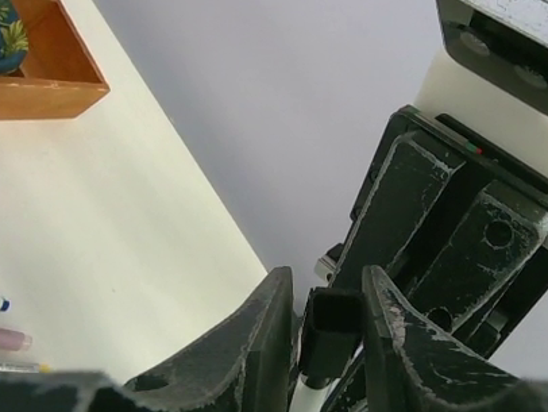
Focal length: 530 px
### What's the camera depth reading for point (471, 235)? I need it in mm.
147 mm.

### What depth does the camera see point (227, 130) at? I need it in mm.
691 mm.

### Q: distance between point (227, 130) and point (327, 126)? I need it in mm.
132 mm.

